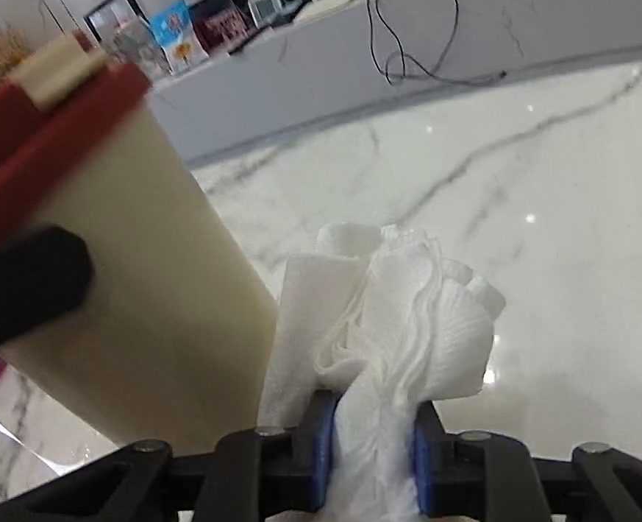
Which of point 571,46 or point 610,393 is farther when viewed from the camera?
point 571,46

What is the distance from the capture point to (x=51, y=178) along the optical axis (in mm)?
101

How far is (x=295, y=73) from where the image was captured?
1.508 m

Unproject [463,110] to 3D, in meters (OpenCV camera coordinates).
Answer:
(0.105, -0.113, 0.394)

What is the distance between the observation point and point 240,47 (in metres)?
1.551

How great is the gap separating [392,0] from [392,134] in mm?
1020

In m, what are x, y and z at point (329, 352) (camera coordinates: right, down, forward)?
(0.002, 0.021, 0.129)

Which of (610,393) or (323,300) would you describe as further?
(610,393)

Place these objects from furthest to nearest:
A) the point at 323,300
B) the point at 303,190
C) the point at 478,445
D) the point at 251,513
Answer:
1. the point at 303,190
2. the point at 323,300
3. the point at 478,445
4. the point at 251,513

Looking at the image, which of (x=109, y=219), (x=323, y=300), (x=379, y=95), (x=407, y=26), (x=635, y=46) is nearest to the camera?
(x=109, y=219)

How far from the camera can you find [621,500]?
0.065 meters

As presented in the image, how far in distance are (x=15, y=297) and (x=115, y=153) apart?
0.121ft

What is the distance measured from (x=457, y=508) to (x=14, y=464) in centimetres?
37.5

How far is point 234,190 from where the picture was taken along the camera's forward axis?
18.99 inches

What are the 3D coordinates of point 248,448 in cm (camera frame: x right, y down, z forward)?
(-1.3, 3.1, 8.9)

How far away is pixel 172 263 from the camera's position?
0.416 ft

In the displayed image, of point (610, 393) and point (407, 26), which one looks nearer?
point (610, 393)

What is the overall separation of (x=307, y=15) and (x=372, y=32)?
8.30 inches

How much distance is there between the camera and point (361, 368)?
0.397 feet

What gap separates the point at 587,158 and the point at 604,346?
0.134 meters

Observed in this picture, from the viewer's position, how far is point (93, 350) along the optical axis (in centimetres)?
12.1

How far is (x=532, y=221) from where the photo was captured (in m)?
0.270

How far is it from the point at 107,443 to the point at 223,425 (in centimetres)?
21.1
